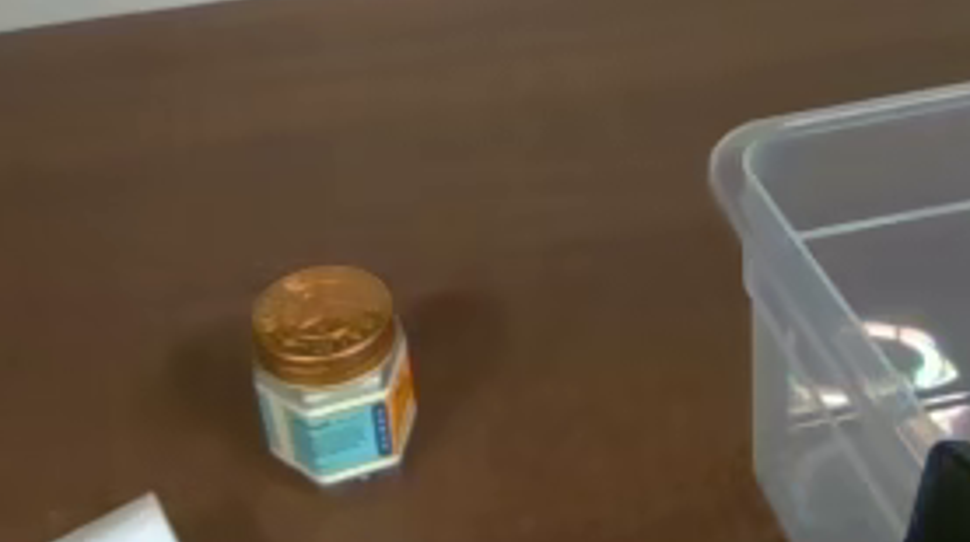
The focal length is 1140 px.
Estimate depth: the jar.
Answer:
12.1 inches.
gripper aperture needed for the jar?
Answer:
1.7 inches.
